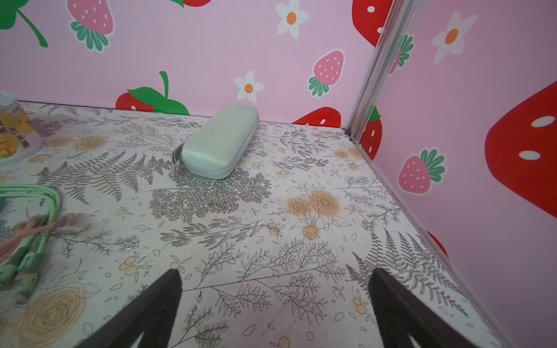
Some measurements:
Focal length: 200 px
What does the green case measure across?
roughly 80 mm
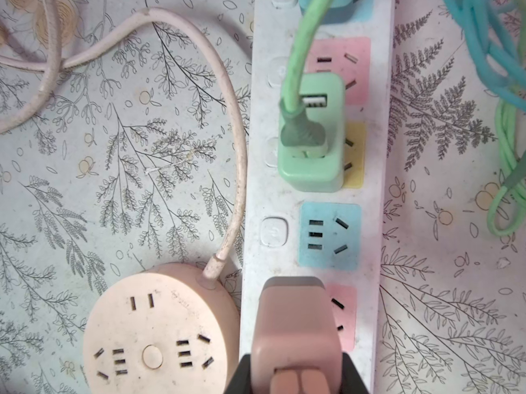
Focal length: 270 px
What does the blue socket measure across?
roughly 33 mm
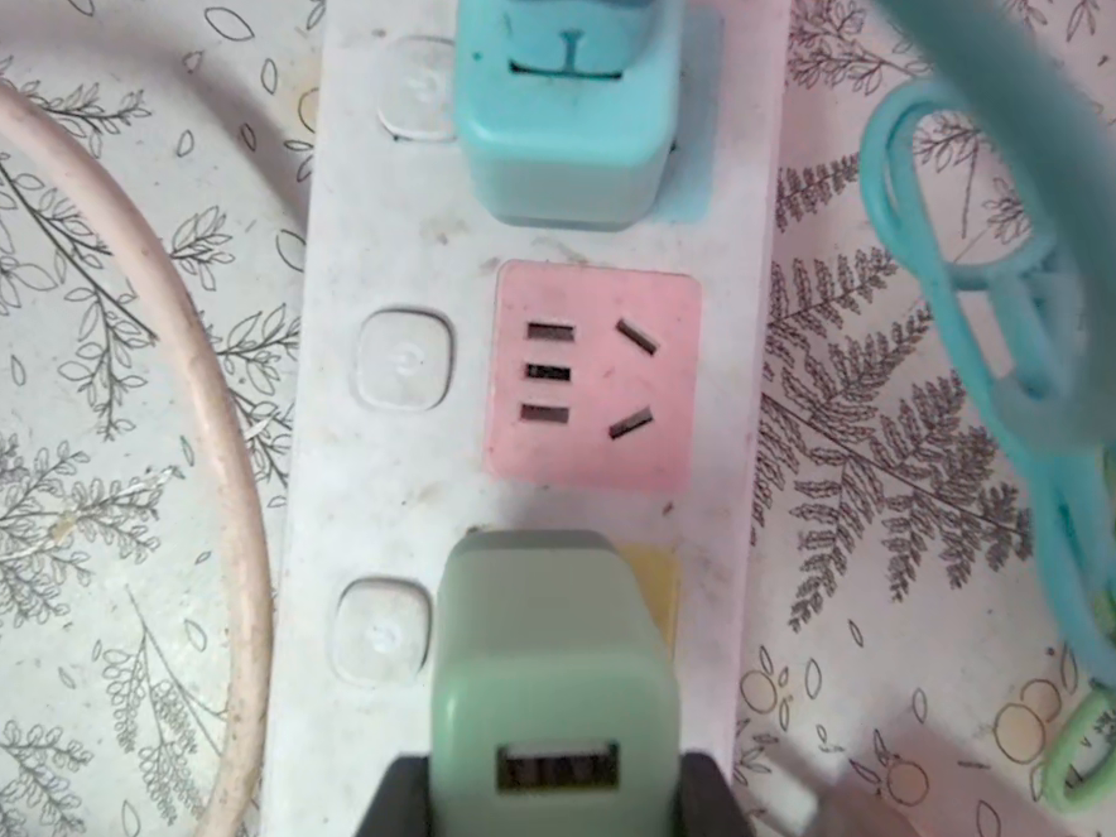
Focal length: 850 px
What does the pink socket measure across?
roughly 34 mm
